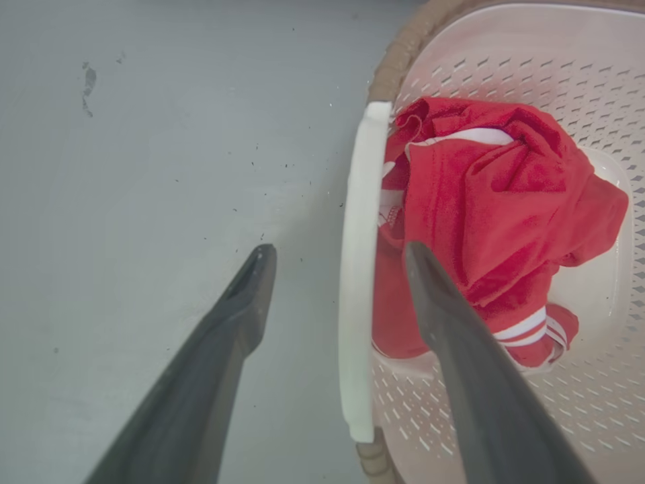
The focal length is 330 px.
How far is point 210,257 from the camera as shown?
0.915 ft

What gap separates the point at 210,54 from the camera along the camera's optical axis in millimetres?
288

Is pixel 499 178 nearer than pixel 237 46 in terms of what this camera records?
Yes

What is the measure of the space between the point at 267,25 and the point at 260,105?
71 millimetres

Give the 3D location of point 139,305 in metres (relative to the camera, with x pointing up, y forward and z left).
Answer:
(-0.050, 0.268, 0.143)

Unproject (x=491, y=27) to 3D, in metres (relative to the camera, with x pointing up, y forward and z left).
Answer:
(0.106, 0.150, -0.083)

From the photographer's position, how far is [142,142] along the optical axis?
291mm

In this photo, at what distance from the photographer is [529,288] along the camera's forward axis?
0.619 ft

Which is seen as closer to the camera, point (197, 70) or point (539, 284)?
point (539, 284)

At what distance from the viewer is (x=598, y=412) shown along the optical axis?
0.22 metres

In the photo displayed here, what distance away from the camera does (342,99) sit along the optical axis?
0.934 feet

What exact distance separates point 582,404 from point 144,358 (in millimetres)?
338

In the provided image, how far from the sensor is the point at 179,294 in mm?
270

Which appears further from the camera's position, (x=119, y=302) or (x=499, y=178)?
(x=119, y=302)

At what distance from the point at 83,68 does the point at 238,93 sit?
13.7cm

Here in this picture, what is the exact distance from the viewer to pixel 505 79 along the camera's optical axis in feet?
0.62

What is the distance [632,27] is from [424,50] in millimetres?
103

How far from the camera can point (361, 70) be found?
0.28 metres

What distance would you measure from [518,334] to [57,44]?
0.43m

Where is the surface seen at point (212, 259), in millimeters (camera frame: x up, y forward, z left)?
(-14, 278, 90)

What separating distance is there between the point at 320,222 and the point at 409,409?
6.11 inches
